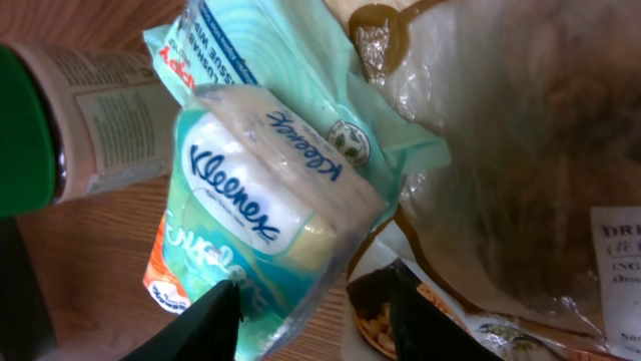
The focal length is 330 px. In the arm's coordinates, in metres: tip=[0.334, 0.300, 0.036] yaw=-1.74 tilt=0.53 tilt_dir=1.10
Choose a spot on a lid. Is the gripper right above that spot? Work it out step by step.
Lid: pixel (27, 156)
Going straight down, the gripper lands at: (316, 298)
Gap right in the picture: about -0.099 m
Gap up in the picture: about 0.036 m
Picture right, in the arm's axes = (cos(yaw), sin(yaw)) = (cos(-1.74), sin(-1.74)) = (-0.168, -0.986)
Picture up, in the arm's axes = (-sin(yaw), cos(yaw)) = (0.986, -0.168)
Move = gap right * picture right + gap up * picture up = -0.099 * (-0.168, -0.986) + 0.036 * (0.986, -0.168) = (0.052, 0.092) m
Target = tip + move = (0.334, 0.300) + (0.052, 0.092) = (0.386, 0.392) m
Length of the move = sqrt(0.052^2 + 0.092^2) = 0.106 m
Lined up (within 0.02 m)? 0.106 >= 0.02, so no
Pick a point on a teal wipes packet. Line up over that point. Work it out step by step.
Teal wipes packet: pixel (274, 209)
Going straight down, the gripper lands at: (316, 298)
Gap right in the picture: about -0.003 m
Gap up in the picture: about 0.032 m
Picture right, in the arm's axes = (cos(yaw), sin(yaw)) = (cos(-1.74), sin(-1.74)) = (-0.168, -0.986)
Picture up, in the arm's axes = (-sin(yaw), cos(yaw)) = (0.986, -0.168)
Move = gap right * picture right + gap up * picture up = -0.003 * (-0.168, -0.986) + 0.032 * (0.986, -0.168) = (0.032, -0.002) m
Target = tip + move = (0.334, 0.300) + (0.032, -0.002) = (0.366, 0.298) m
Length of the move = sqrt(0.032^2 + (-0.002)^2) = 0.032 m
Lined up already (within 0.02 m)? 0.032 >= 0.02, so no
